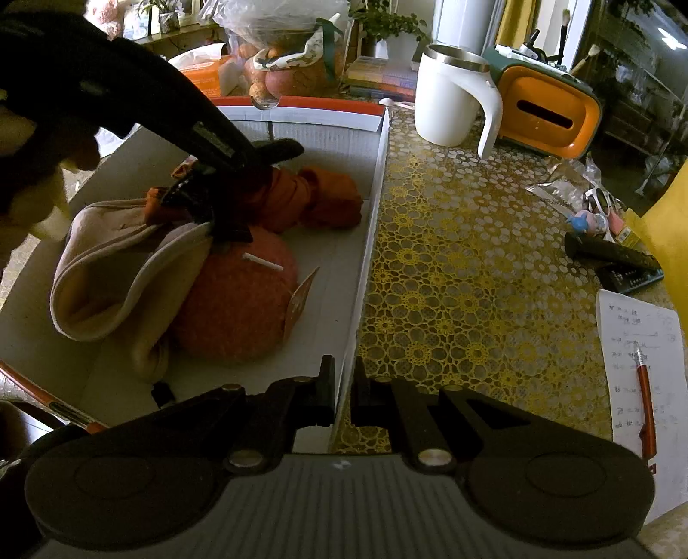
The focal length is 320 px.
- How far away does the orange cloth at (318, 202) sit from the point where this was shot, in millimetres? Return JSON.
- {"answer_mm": 243}
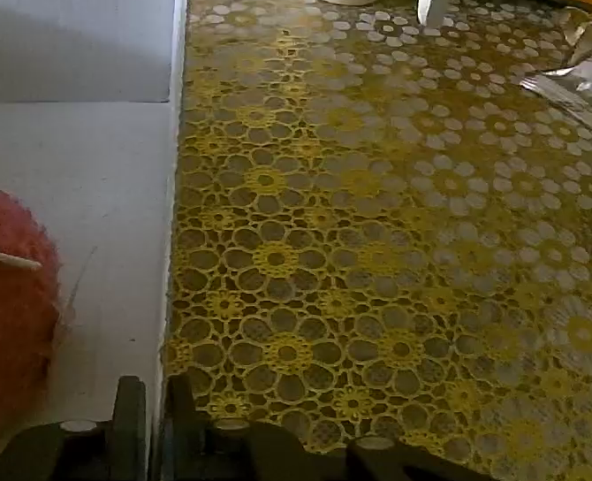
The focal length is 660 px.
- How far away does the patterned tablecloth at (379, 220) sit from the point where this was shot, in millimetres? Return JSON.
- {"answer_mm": 312}
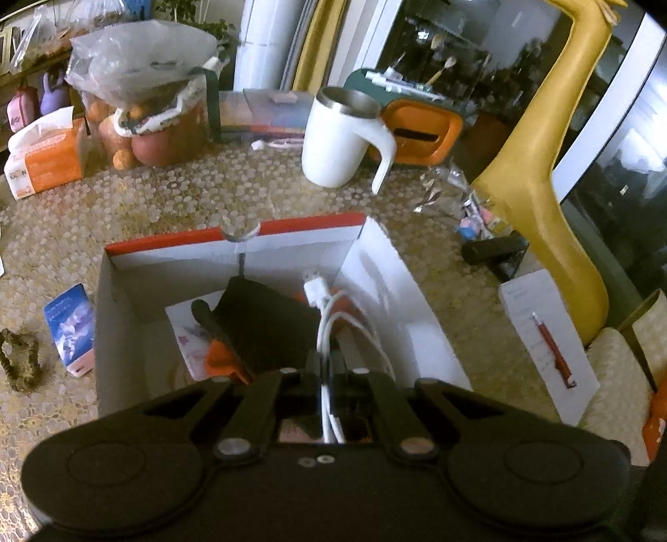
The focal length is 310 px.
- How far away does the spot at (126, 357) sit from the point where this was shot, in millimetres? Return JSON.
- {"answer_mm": 178}
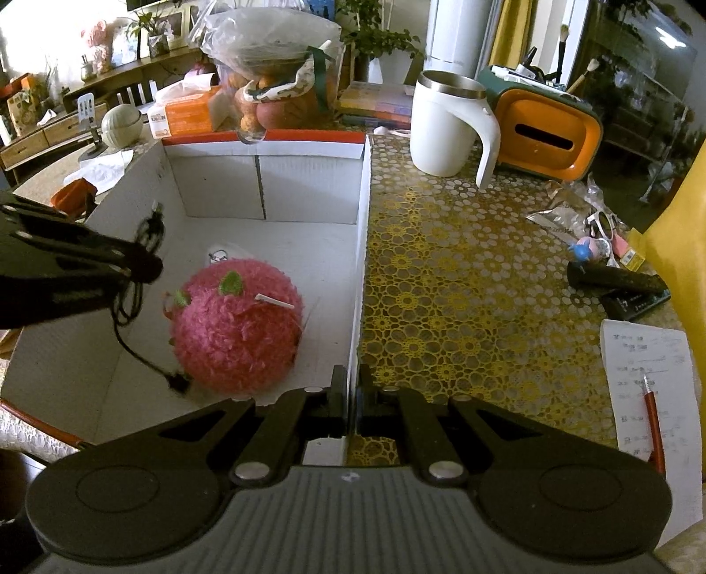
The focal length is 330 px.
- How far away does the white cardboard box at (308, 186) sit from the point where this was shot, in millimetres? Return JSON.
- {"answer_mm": 302}
